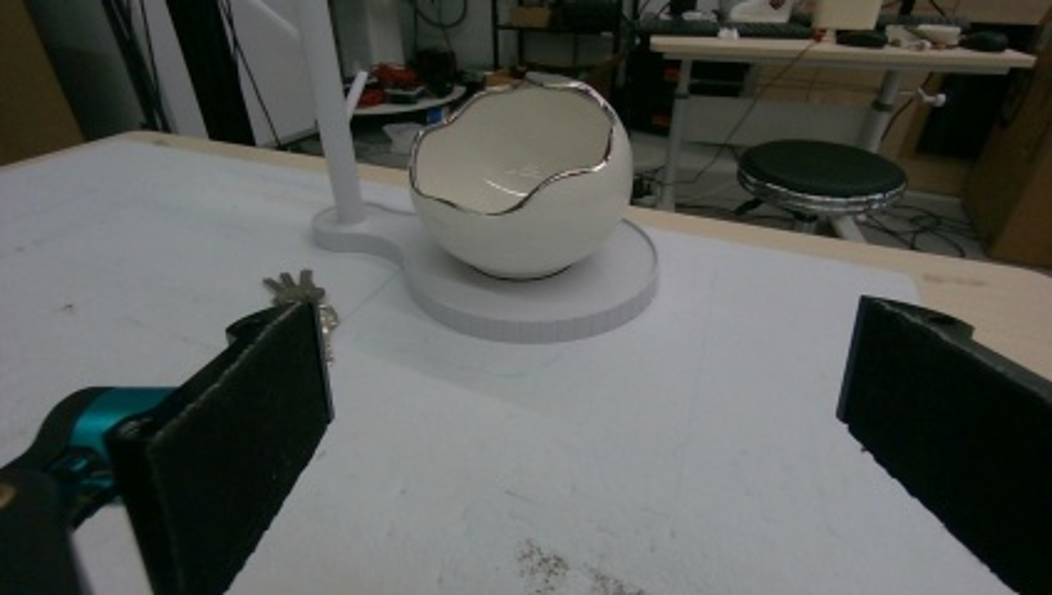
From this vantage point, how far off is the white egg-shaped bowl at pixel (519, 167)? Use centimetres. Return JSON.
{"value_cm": 37.7}

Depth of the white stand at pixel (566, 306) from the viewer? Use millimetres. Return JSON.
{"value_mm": 307}

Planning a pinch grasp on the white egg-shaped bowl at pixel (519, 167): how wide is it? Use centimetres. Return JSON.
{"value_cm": 12.4}

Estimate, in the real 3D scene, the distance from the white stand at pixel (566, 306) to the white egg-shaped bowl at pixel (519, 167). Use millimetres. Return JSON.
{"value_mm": 122}

